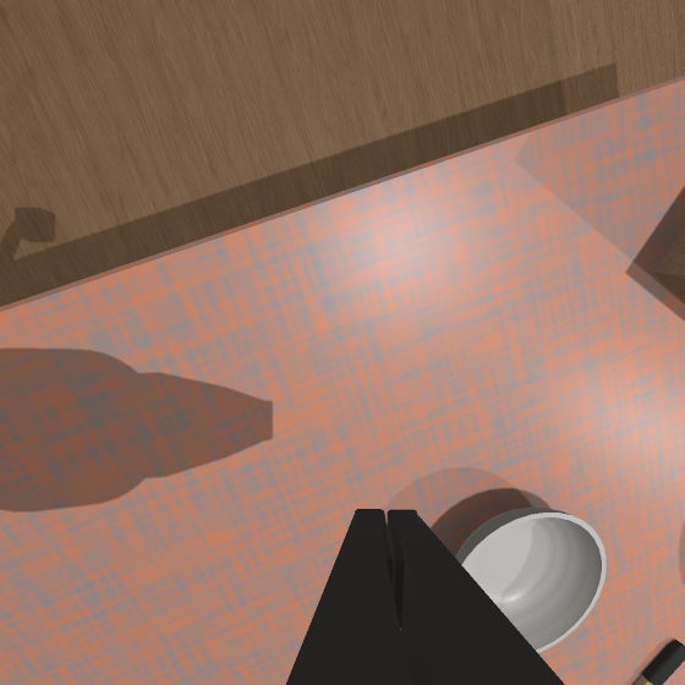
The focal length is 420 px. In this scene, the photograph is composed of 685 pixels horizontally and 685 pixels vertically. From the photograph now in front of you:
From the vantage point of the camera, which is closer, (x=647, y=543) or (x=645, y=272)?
(x=645, y=272)

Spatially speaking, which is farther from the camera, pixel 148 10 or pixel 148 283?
pixel 148 10

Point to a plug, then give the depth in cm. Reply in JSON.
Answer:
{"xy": [663, 664], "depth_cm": 30.2}

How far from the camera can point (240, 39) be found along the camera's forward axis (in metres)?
0.772

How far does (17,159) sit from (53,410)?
0.803m

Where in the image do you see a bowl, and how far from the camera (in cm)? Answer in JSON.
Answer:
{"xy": [537, 570], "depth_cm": 25.9}

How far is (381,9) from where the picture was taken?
80.4 centimetres

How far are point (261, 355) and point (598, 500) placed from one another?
0.226m

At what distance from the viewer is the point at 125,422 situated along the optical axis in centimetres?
19.4

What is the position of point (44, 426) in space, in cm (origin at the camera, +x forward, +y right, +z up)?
(18.7, -13.2, -3.7)

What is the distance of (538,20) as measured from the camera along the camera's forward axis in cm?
86.4

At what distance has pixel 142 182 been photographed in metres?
0.796

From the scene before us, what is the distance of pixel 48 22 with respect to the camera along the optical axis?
712mm

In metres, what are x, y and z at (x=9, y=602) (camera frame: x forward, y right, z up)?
(0.204, -0.161, -0.125)

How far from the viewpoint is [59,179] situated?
76.9 cm

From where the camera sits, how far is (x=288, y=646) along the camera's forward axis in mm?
242

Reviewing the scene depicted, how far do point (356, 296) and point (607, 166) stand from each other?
0.464 feet

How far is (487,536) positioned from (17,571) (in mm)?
229

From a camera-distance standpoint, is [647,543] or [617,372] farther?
[647,543]
